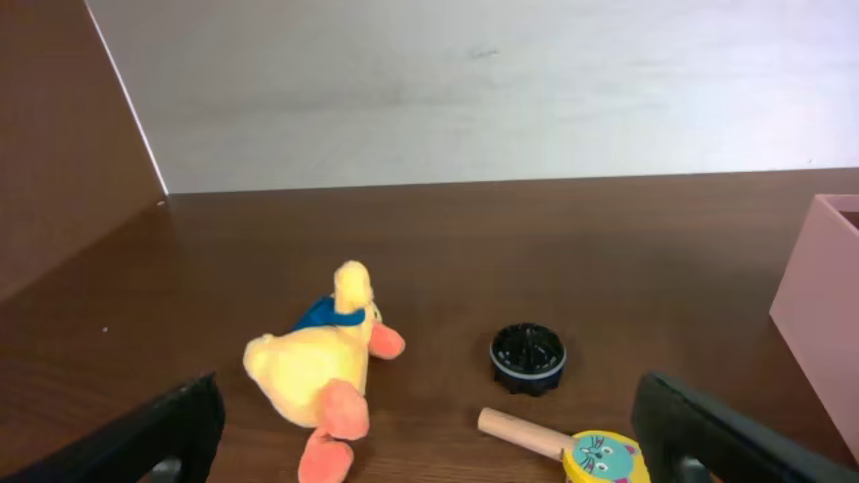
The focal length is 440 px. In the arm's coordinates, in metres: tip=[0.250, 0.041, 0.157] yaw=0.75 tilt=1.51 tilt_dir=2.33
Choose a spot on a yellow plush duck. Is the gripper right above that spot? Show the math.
Yellow plush duck: pixel (305, 364)
Where the gripper would land: below the picture
Offset right in the picture ≈ -0.088 m
Offset up in the picture ≈ 0.128 m
Picture right, in the arm's axes = (cos(yaw), sin(yaw)) = (cos(0.75), sin(0.75)) = (0.732, 0.682)
Picture up, in the arm's axes = (-sin(yaw), cos(yaw)) = (-0.682, 0.732)
Move = offset right × picture right + offset up × picture up = -0.088 × (0.732, 0.682) + 0.128 × (-0.682, 0.732) = (-0.152, 0.034) m
Goal = tip + move = (0.250, 0.041) + (-0.152, 0.034) = (0.098, 0.075) m
Distance to move = √((-0.152)² + 0.034²) = 0.156 m
Lined up (within 0.02 m)? 0.156 ≥ 0.02, so no
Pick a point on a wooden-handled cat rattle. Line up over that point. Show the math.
Wooden-handled cat rattle: pixel (597, 455)
Where the gripper would land: below the picture
Offset right in the picture ≈ 0.078 m
Offset up in the picture ≈ 0.083 m
Picture right, in the arm's axes = (cos(yaw), sin(yaw)) = (cos(0.75), sin(0.75)) = (0.732, 0.682)
Picture up, in the arm's axes = (-sin(yaw), cos(yaw)) = (-0.682, 0.732)
Move = offset right × picture right + offset up × picture up = 0.078 × (0.732, 0.682) + 0.083 × (-0.682, 0.732) = (0.000, 0.114) m
Goal = tip + move = (0.250, 0.041) + (0.000, 0.114) = (0.250, 0.155) m
Distance to move = √(0.000² + 0.114²) = 0.114 m
Already lined up (within 0.02 m)? 0.114 ≥ 0.02, so no
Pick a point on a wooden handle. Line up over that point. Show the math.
Wooden handle: pixel (532, 436)
Where the gripper would land: below the picture
Offset right in the picture ≈ 0.046 m
Offset up in the picture ≈ 0.101 m
Picture right, in the arm's axes = (cos(yaw), sin(yaw)) = (cos(0.75), sin(0.75)) = (0.732, 0.682)
Picture up, in the arm's axes = (-sin(yaw), cos(yaw)) = (-0.682, 0.732)
Move = offset right × picture right + offset up × picture up = 0.046 × (0.732, 0.682) + 0.101 × (-0.682, 0.732) = (-0.035, 0.105) m
Goal = tip + move = (0.250, 0.041) + (-0.035, 0.105) = (0.215, 0.146) m
Distance to move = √((-0.035)² + 0.105²) = 0.111 m
Already lined up (within 0.02 m)? 0.111 ≥ 0.02, so no
